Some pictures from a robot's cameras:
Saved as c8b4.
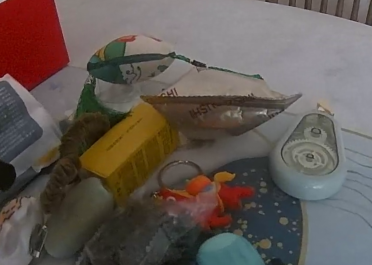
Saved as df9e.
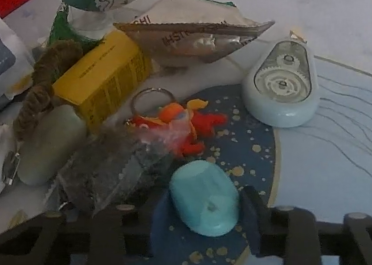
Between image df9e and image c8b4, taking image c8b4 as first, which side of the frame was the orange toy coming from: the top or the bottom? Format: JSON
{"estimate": "the bottom"}
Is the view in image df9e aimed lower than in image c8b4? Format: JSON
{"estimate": "yes"}
